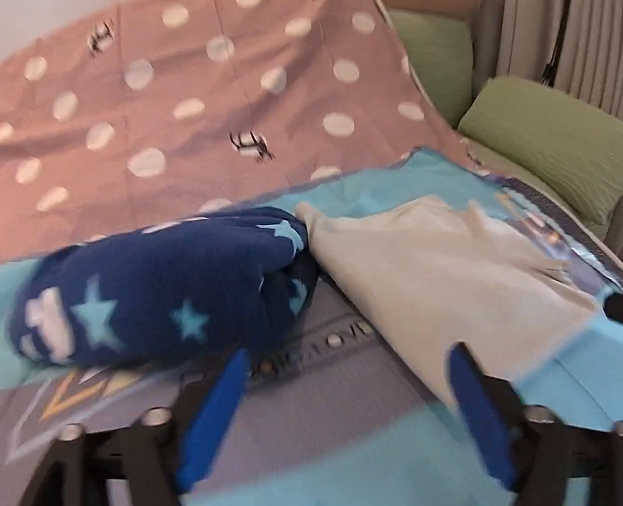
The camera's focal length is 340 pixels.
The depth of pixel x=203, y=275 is 19.6 cm.
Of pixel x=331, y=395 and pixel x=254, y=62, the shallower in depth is pixel x=331, y=395.
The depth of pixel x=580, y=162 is 57.5 cm.
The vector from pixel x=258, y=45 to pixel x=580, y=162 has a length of 81.4 cm.
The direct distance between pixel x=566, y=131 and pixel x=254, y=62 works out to 78.0 cm.
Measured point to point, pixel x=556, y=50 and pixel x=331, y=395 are 117.2 cm apart.
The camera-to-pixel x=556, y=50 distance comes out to 70.7 cm.
